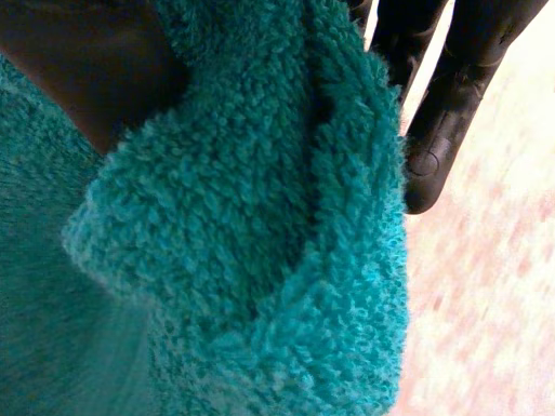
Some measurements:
For the log: distance between the point at (549, 53) and the point at (526, 112) (inches)?
Answer:
3.3 in.
What's the distance from my viewpoint to the point at (526, 112) (inches)?
Answer:
19.6 in.
Estimate how far from the lens the point at (499, 311) is. In inches, please.
Answer:
18.6 in.
